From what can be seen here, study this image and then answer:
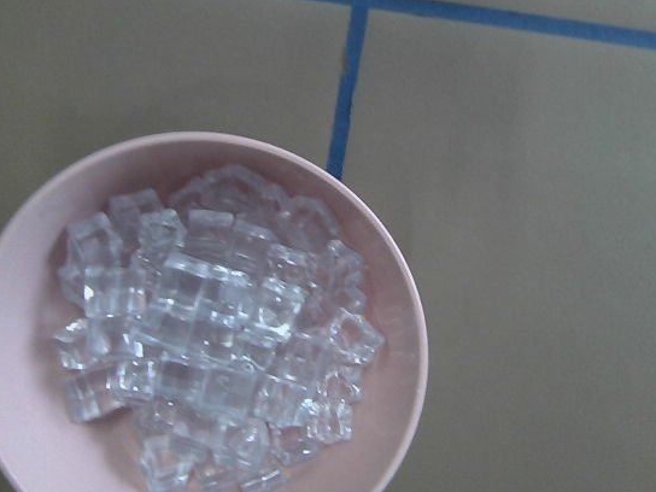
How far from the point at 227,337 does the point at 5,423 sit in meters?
0.11

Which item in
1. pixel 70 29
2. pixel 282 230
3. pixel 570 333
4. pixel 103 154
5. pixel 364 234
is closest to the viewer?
pixel 103 154

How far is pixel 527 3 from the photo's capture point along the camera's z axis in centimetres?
32.2

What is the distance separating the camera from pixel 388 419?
27.3 centimetres

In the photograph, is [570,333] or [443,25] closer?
[443,25]

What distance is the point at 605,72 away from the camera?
0.33 m

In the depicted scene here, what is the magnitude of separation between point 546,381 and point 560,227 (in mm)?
95

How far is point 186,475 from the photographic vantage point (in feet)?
0.97

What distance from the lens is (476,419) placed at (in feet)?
1.14

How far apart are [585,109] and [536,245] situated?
85 mm

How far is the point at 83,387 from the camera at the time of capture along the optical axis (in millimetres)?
293

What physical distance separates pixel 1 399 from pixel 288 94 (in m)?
0.22

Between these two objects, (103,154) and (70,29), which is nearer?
(103,154)

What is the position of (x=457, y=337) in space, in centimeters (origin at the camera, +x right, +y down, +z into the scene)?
(7.9, 5.5, 34.3)

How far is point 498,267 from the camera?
0.34m

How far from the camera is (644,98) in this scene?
0.33 metres

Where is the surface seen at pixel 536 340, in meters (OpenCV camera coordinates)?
(0.126, 0.058, 0.344)

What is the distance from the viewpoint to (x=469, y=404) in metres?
0.35

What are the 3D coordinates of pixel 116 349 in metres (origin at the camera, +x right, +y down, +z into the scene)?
(-0.106, 0.052, 0.279)

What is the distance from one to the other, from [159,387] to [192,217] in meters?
0.09

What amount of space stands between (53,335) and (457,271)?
22.9 centimetres

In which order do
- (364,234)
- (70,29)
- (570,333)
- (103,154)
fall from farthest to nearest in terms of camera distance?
(570,333), (70,29), (364,234), (103,154)
